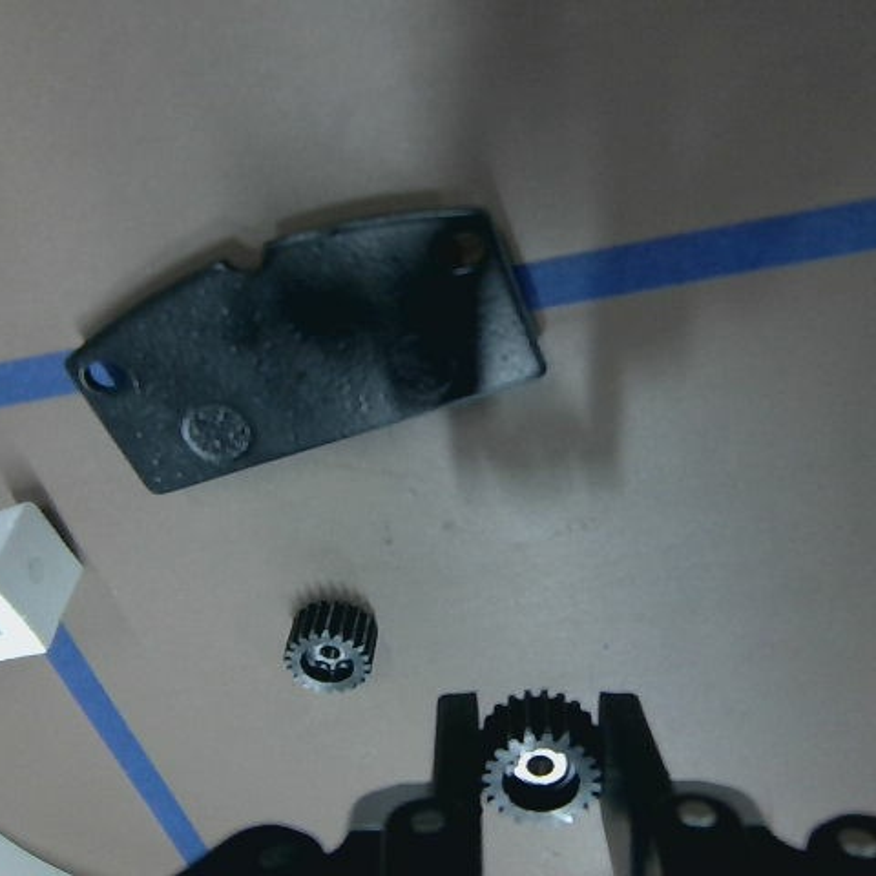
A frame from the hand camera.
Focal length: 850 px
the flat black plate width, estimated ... 0.041 metres
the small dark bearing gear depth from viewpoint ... 0.127 metres
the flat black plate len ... 0.089 metres
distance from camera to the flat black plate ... 0.160 metres
